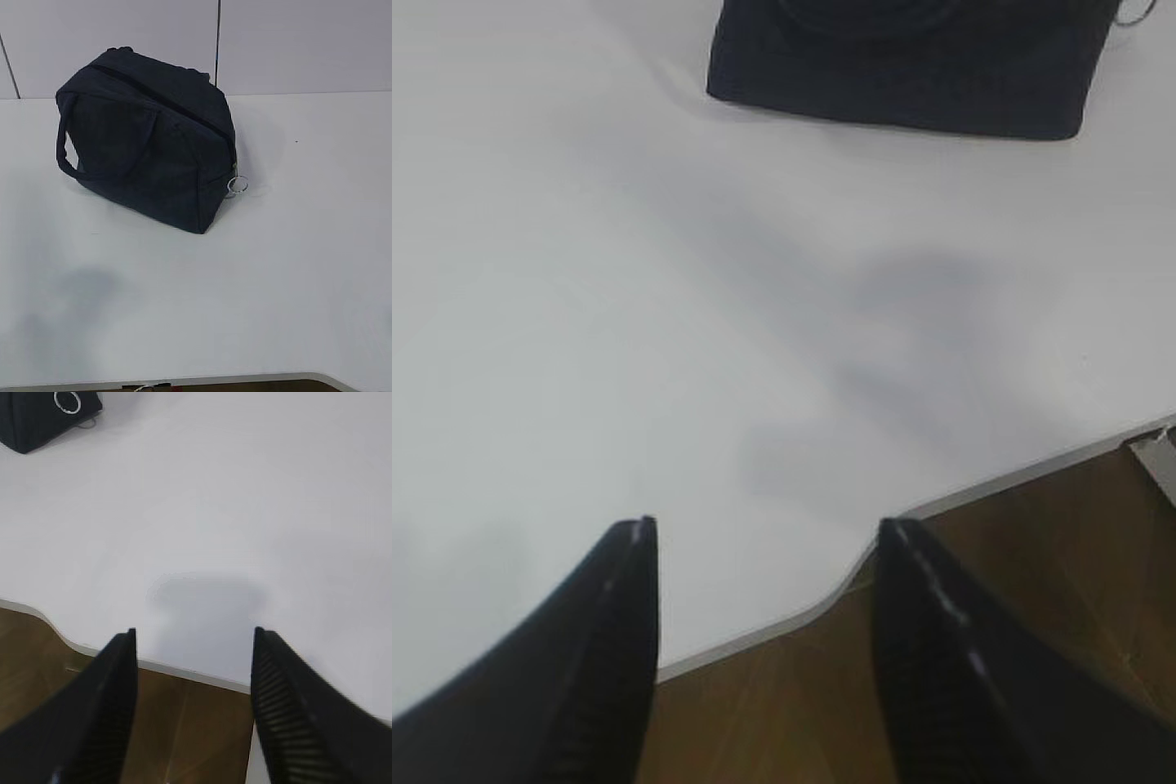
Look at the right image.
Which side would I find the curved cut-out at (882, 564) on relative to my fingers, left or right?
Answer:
Right.
